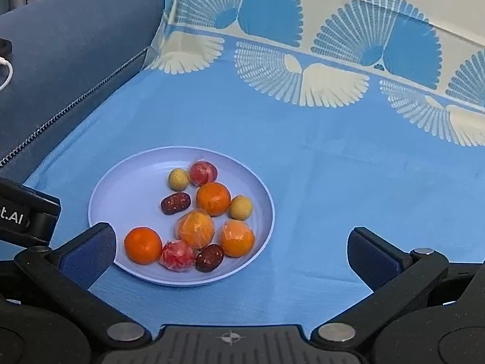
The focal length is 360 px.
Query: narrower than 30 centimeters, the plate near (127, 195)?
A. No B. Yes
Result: B
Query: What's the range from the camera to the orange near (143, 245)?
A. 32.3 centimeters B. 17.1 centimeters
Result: A
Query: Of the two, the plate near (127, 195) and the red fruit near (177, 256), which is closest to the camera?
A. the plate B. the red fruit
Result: B
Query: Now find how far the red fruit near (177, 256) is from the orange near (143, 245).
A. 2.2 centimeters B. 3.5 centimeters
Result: B
